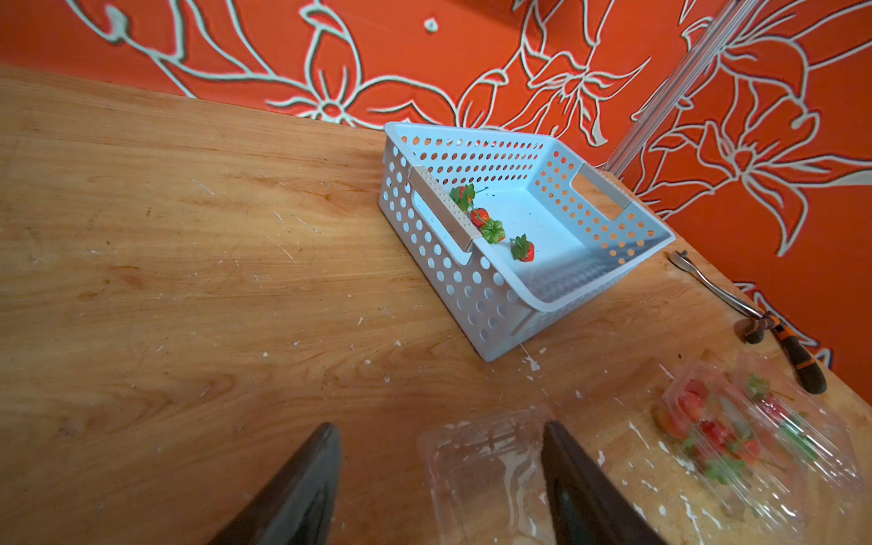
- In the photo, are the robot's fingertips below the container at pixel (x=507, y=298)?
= yes
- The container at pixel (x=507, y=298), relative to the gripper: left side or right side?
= right
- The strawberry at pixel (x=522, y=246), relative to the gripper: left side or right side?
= right
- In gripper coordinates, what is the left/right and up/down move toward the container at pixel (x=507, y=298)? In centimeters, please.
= 4.4 right / 2.1 down
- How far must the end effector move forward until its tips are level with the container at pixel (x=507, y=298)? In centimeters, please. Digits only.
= 10.7
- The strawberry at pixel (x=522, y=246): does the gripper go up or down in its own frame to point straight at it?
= down
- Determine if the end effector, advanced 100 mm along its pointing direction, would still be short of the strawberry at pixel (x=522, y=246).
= yes
